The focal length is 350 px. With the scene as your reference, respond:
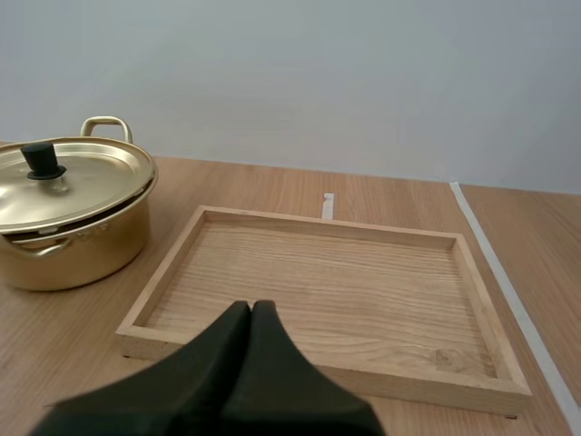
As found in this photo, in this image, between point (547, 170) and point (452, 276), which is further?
point (547, 170)

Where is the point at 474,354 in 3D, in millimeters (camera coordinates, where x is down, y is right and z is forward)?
(94, 128, 245)

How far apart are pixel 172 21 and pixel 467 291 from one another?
41.6 cm

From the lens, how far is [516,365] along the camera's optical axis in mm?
221

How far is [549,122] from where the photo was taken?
40.5 centimetres

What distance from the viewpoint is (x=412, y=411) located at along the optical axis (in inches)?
8.61

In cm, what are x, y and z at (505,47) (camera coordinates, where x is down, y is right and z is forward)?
(-18.4, 22.4, 36.8)

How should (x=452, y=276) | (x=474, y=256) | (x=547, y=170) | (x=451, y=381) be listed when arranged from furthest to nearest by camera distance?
(x=547, y=170) → (x=474, y=256) → (x=452, y=276) → (x=451, y=381)

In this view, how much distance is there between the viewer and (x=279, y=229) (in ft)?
1.15

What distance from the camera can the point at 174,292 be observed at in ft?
0.92

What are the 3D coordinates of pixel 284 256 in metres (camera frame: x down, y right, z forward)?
(0.032, -0.008, 0.322)

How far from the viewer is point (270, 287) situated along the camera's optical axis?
291 millimetres

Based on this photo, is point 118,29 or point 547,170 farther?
point 547,170

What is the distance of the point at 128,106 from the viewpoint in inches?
18.33

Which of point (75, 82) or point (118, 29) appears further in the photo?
point (75, 82)

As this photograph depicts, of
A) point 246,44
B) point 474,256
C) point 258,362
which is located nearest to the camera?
point 258,362

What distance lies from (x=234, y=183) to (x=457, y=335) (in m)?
0.30

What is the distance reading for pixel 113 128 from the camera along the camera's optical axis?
0.49m

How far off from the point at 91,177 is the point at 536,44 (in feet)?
1.49

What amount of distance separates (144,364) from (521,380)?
0.24 m

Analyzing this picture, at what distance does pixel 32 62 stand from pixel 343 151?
417 millimetres

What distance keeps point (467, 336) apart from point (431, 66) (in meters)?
0.29

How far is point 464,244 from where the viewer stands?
0.32 meters
